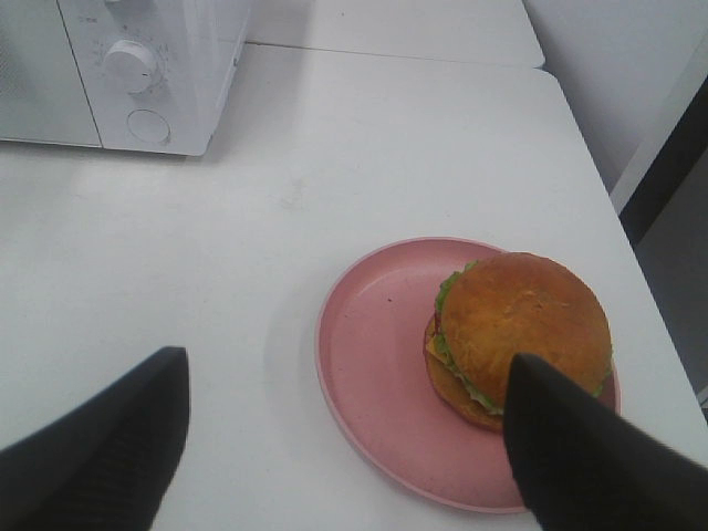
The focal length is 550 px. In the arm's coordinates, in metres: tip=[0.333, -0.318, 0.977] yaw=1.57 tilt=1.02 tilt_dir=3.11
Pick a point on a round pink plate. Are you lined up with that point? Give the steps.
Round pink plate: pixel (376, 333)
Where the gripper would land, going straight down: below the image
Error right in the image ≈ 0.034 m
Error up in the image ≈ 0.146 m
Image right, in the arm's axes = (cos(yaw), sin(yaw)) = (cos(1.57), sin(1.57)) = (0.001, 1.000)
Image up, in the arm's axes = (-sin(yaw), cos(yaw)) = (-1.000, 0.001)
Move = error right × image right + error up × image up = 0.034 × (0.001, 1.000) + 0.146 × (-1.000, 0.001) = (-0.146, 0.034) m
Goal = tip + move = (0.333, -0.318) + (-0.146, 0.034) = (0.187, -0.284) m
Length of the move = √((-0.146)² + 0.034²) = 0.150 m
Lined up (within 0.02 m)? 0.150 ≥ 0.02, so no
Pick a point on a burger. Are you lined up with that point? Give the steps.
Burger: pixel (520, 330)
Where the gripper would land, going straight down: below the image
Error right in the image ≈ 0.104 m
Error up in the image ≈ 0.100 m
Image right, in the arm's axes = (cos(yaw), sin(yaw)) = (cos(1.57), sin(1.57)) = (0.001, 1.000)
Image up, in the arm's axes = (-sin(yaw), cos(yaw)) = (-1.000, 0.001)
Move = error right × image right + error up × image up = 0.104 × (0.001, 1.000) + 0.100 × (-1.000, 0.001) = (-0.100, 0.104) m
Goal = tip + move = (0.333, -0.318) + (-0.100, 0.104) = (0.233, -0.214) m
Length of the move = √((-0.100)² + 0.104²) = 0.144 m
Lined up (within 0.02 m)? 0.144 ≥ 0.02, so no
